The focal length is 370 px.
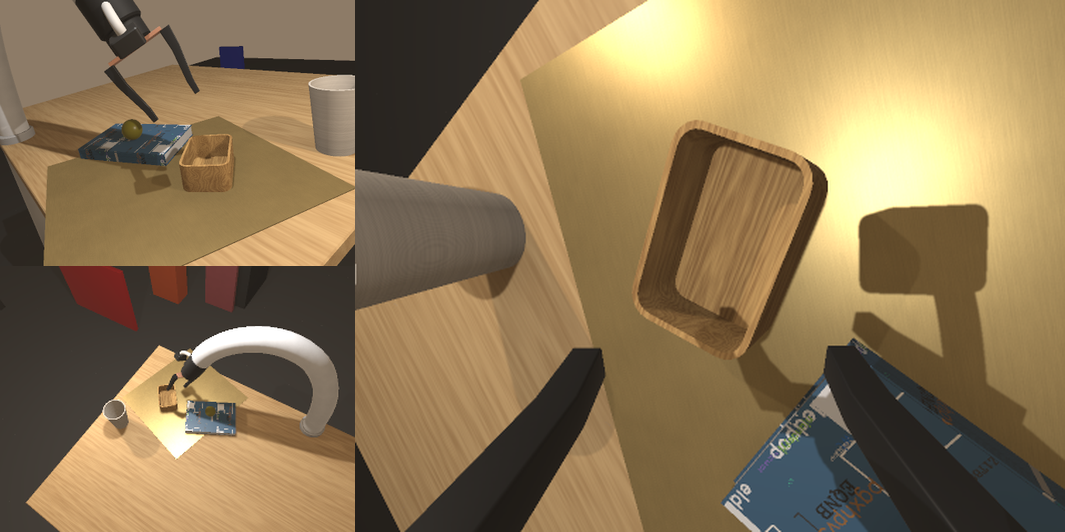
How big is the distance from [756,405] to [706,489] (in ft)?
0.281

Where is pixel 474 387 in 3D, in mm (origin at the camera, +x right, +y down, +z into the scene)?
(-236, 124, 376)

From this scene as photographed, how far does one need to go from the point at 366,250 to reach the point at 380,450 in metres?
0.445

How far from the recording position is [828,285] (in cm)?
21.0

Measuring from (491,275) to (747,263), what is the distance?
0.244m

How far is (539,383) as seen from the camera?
0.332m

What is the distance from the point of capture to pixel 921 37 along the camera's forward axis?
0.584 feet

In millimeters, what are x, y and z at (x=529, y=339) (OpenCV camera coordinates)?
(-158, 66, 329)

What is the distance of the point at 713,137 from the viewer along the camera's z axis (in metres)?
0.206

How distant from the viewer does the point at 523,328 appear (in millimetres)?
330

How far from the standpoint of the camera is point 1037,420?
0.568ft

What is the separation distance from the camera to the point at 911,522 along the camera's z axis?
0.231 feet

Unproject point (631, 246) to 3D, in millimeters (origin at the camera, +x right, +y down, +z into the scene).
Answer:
(-54, -12, 266)

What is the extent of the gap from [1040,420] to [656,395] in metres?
0.228

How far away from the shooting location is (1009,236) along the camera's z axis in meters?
0.171

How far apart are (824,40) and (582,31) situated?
161 millimetres

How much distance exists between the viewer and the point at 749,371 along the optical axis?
23.8cm
